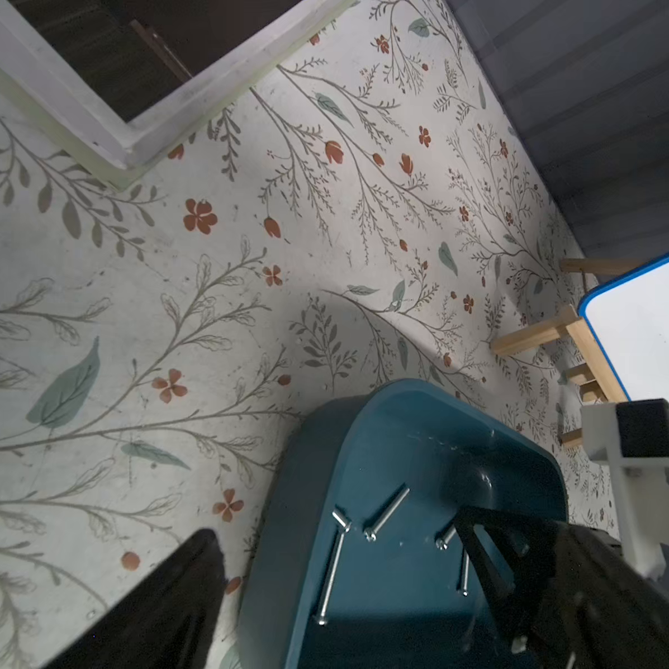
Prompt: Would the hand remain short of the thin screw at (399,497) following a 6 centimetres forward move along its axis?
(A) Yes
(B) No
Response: (A)

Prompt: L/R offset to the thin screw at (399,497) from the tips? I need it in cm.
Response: Right: 1.0 centimetres.

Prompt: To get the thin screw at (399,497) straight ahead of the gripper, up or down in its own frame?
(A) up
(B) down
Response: (B)

